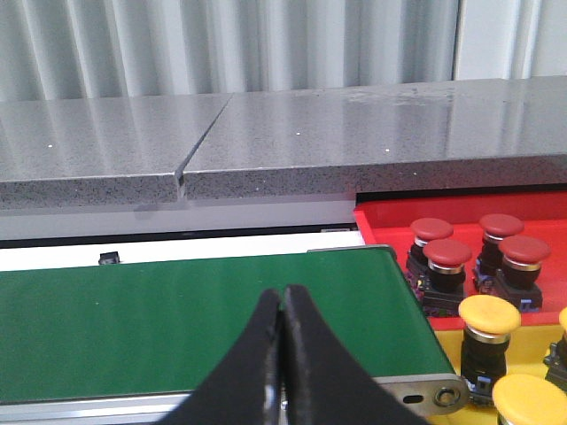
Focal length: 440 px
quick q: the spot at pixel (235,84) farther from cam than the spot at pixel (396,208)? Yep.
